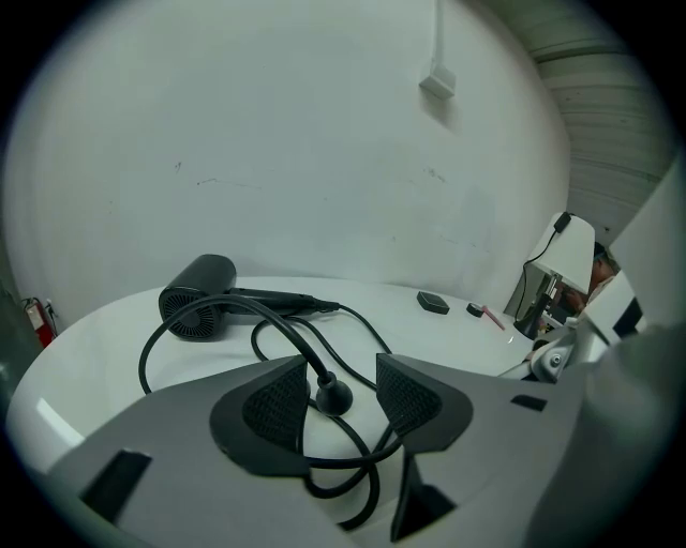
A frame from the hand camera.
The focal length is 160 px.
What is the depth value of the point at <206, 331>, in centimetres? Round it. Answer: approx. 14 cm
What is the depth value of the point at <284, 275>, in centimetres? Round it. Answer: approx. 35 cm
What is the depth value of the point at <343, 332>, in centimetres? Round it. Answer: approx. 22 cm
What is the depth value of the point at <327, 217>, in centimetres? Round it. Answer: approx. 33 cm
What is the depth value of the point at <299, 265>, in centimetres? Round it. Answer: approx. 36 cm
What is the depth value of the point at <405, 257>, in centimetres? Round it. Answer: approx. 42 cm
